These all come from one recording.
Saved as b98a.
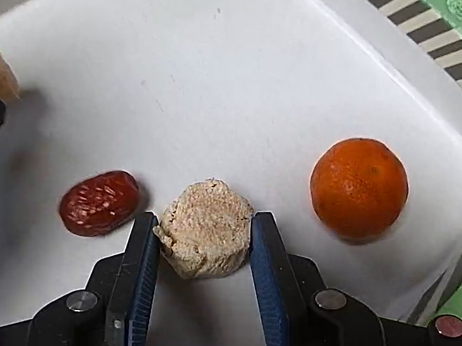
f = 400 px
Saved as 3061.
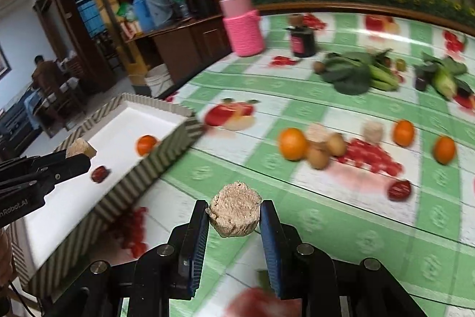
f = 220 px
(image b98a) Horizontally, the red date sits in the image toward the left.
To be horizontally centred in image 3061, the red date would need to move left.
